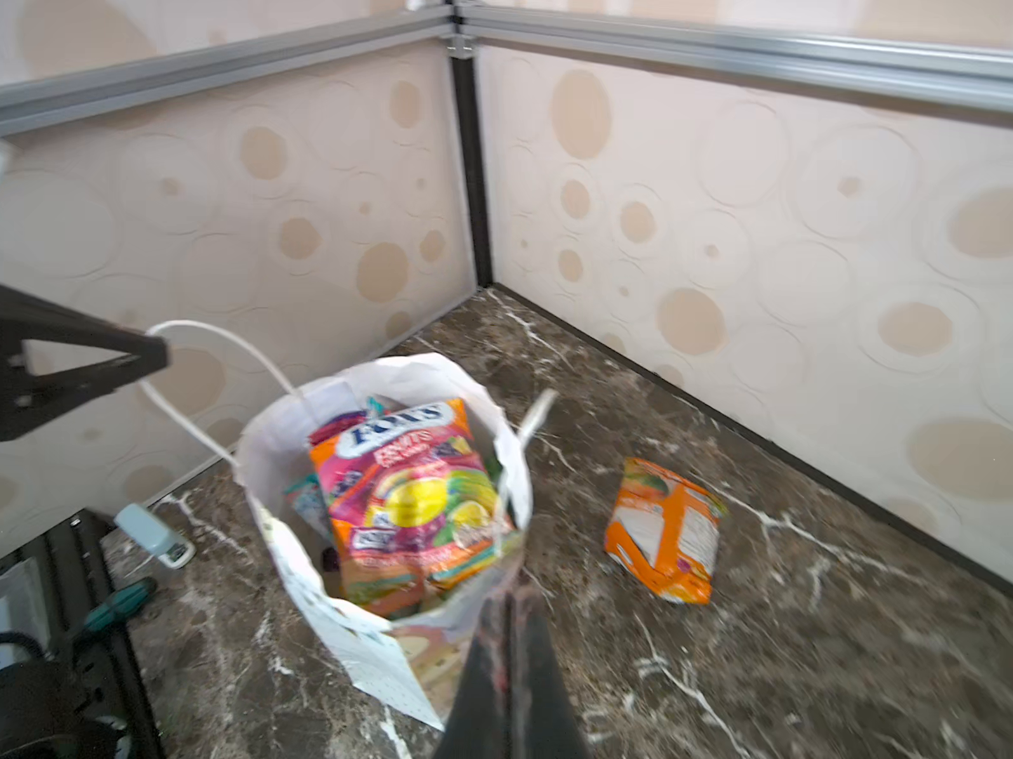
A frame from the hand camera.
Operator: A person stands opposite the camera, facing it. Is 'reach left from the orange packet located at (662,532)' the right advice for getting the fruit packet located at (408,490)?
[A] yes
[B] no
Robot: B
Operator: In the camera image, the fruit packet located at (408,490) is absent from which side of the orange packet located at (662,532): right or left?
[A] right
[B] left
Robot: A
